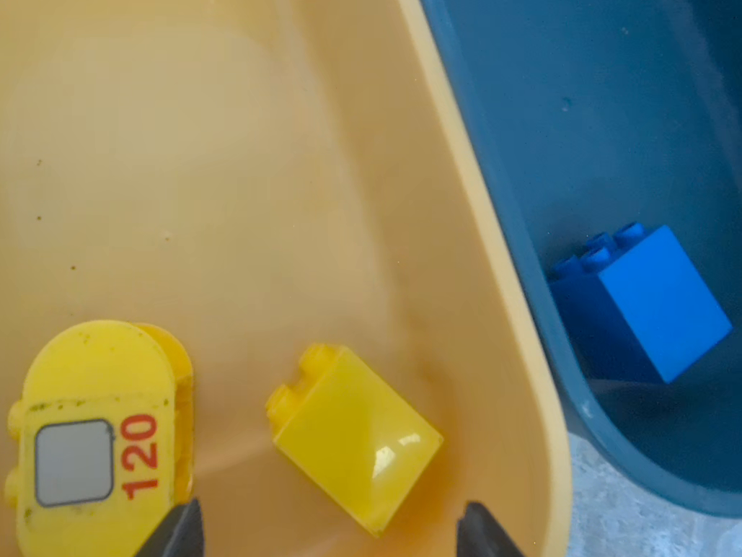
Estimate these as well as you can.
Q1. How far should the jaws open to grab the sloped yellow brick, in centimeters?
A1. 4.3 centimeters or so.

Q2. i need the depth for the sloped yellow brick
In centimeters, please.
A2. Maybe 13.5 centimeters.

